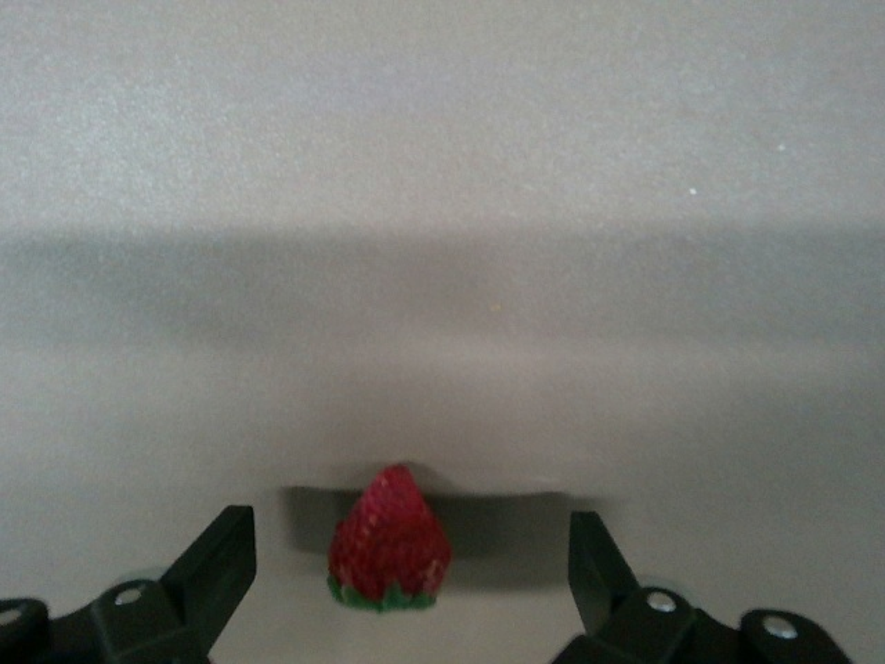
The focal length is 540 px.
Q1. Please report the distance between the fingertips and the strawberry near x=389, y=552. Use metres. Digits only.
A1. 0.027

